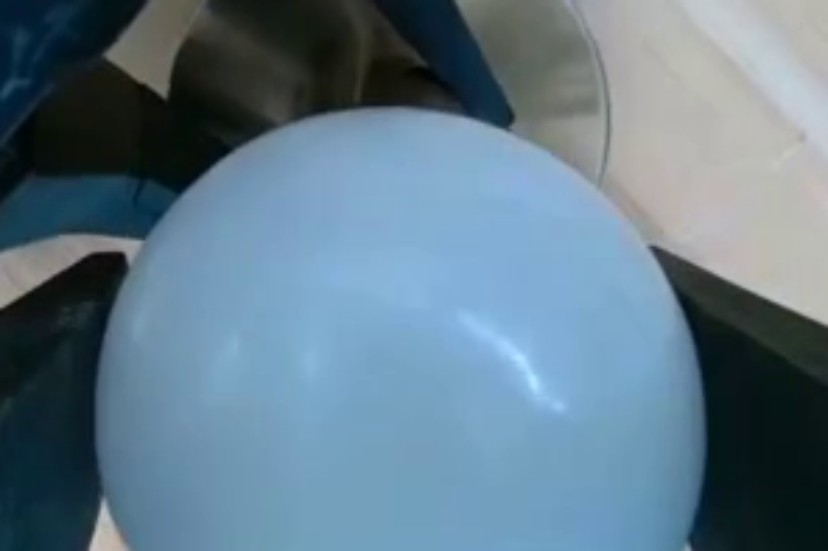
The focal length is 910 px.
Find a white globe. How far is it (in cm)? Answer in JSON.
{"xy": [401, 392], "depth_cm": 7.4}
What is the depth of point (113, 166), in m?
0.141
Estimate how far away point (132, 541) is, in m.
0.082
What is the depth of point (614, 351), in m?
0.076
